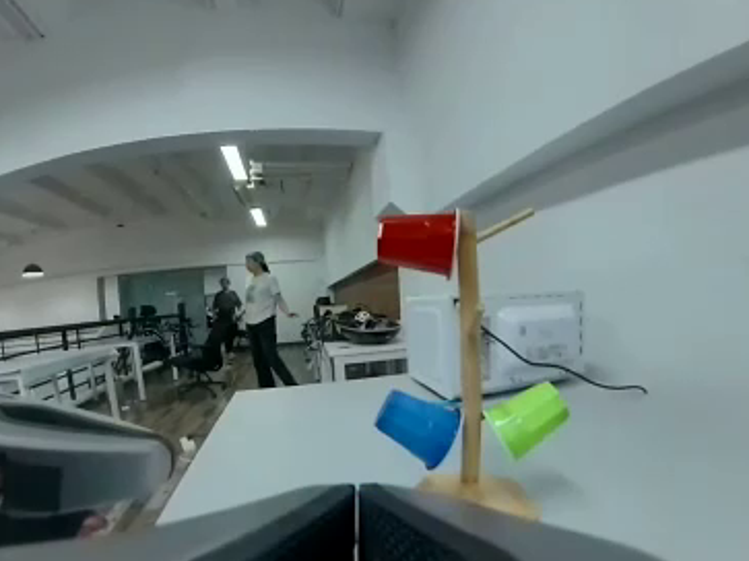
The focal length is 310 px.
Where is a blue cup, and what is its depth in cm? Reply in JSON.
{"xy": [424, 427], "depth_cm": 29.4}
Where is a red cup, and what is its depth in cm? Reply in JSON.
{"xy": [415, 240], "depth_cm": 28.7}
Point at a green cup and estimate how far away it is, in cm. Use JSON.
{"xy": [531, 417], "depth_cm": 28.1}
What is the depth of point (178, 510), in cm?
34.6
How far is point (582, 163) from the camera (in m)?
0.83
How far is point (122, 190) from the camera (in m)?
4.15
